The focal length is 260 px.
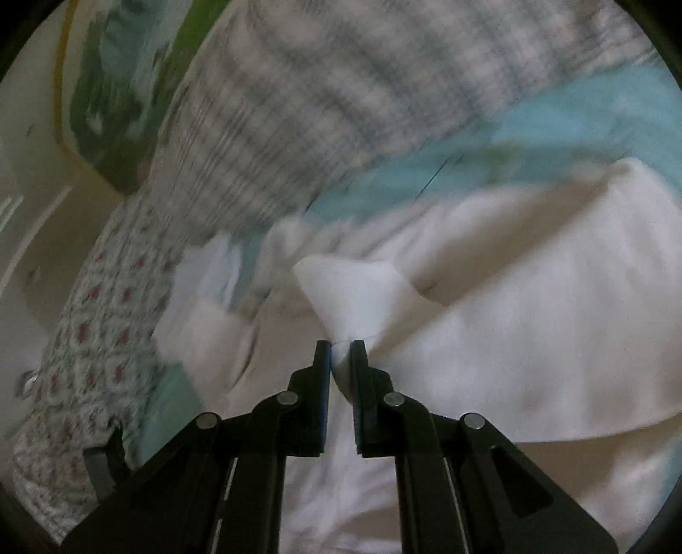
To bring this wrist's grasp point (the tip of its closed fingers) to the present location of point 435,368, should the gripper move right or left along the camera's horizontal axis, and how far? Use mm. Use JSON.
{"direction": "right", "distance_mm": 58}

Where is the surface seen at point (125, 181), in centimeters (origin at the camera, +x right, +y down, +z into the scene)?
(-99.7, -46.5, 85.8)

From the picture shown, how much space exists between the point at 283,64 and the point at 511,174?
1.035 ft

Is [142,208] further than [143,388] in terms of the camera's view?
Yes

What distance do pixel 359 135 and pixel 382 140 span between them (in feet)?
0.110

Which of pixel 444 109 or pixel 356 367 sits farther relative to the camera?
pixel 444 109

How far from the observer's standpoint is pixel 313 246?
1.128ft

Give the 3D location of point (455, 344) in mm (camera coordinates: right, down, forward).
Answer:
(74, 40, 151)

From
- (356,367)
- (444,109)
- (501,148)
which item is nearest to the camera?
(356,367)

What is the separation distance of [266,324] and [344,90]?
14.13 inches

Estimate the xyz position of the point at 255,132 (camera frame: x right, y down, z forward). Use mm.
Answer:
(-133, -236, 354)

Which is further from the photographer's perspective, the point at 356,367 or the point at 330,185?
the point at 330,185

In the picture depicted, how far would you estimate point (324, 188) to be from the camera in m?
0.427

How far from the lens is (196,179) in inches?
18.42

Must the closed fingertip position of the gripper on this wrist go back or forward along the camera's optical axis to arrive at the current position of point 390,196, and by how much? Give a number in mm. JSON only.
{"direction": "forward", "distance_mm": 203}

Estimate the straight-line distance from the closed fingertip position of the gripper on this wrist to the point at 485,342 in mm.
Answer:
96

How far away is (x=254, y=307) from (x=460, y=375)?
16.03 inches

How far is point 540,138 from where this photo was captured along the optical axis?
183 mm

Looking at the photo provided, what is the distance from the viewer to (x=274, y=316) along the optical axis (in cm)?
39.2

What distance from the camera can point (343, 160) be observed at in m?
0.367

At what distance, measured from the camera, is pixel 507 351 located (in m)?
0.141

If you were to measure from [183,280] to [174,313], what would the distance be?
0.105 meters

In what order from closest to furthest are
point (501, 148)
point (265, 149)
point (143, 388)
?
point (501, 148) < point (265, 149) < point (143, 388)

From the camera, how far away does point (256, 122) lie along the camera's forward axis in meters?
0.337

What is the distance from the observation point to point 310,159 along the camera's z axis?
38.0 cm

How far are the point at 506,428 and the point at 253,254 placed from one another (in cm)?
55.8

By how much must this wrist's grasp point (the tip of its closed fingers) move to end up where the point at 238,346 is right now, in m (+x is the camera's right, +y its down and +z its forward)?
(-0.190, 0.087, 0.329)
